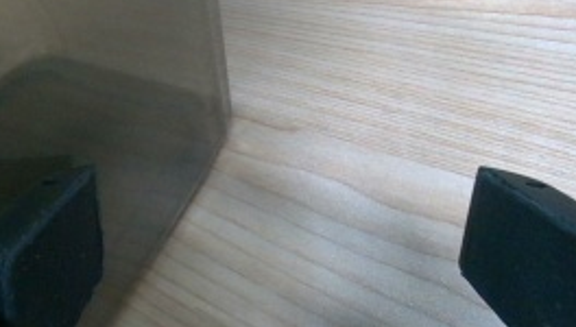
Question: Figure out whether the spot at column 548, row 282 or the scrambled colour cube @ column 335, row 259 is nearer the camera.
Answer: scrambled colour cube not visible

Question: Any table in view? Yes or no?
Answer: yes

